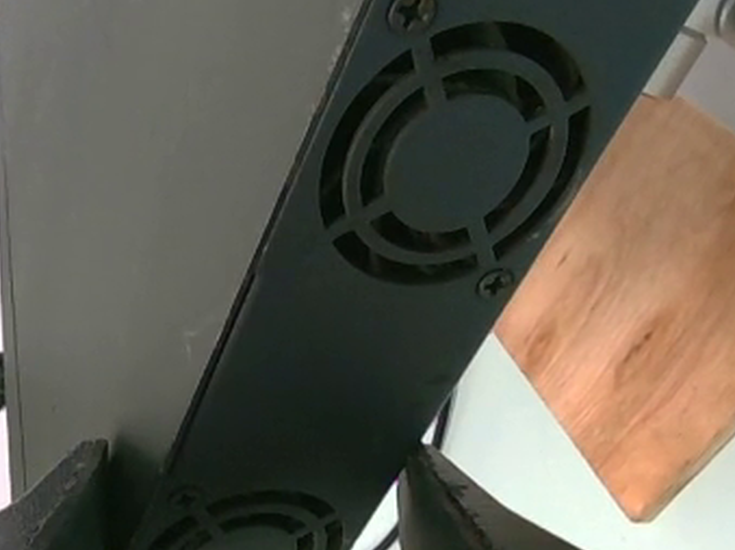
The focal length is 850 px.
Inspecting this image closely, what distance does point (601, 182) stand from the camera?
47.4 centimetres

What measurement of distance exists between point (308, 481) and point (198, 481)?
1.9 cm

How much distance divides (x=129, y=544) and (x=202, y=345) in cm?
4.0

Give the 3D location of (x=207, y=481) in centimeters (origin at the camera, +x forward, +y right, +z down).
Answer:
(13.0, -2.5, 3.2)

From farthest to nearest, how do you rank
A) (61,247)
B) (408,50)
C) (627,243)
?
1. (627,243)
2. (61,247)
3. (408,50)

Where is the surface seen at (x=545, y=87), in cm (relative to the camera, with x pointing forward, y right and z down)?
(10.9, 2.2, -2.3)

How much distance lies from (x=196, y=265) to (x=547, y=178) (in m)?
0.051

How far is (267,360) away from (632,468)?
0.358 meters

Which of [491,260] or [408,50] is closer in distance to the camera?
[408,50]

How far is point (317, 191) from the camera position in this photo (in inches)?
4.14

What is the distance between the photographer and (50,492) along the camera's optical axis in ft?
0.356

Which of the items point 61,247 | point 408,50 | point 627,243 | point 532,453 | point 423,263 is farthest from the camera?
point 532,453

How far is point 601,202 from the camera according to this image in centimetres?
47.4

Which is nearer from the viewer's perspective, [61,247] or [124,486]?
[124,486]

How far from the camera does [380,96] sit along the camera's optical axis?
0.101m

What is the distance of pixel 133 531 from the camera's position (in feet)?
0.434

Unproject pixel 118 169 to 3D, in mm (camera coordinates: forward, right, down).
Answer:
(172, -52, -22)

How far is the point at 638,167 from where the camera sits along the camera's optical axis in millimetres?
457

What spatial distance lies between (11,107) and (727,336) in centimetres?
32.9

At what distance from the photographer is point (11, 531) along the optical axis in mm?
92

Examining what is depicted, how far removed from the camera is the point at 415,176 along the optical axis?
0.359 feet
